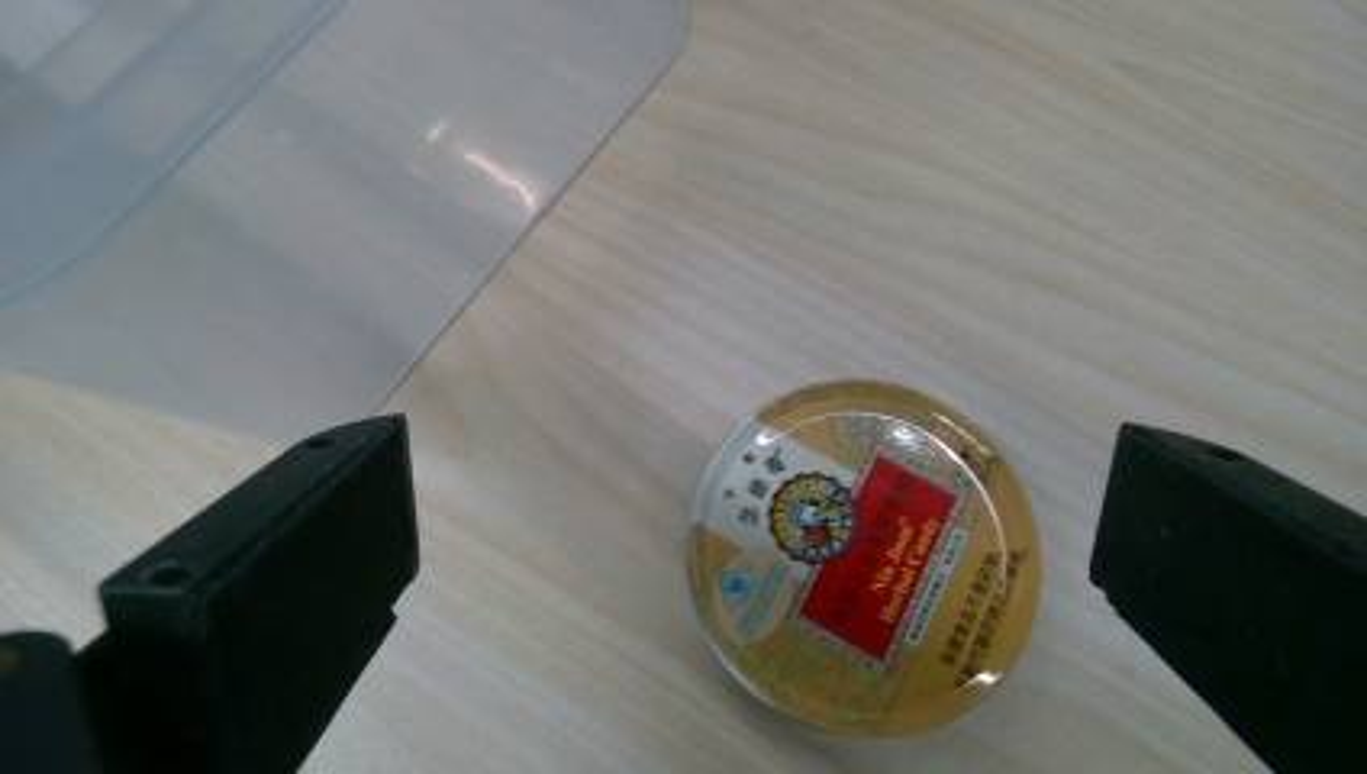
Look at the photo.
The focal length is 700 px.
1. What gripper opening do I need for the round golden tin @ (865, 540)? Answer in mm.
~68 mm.
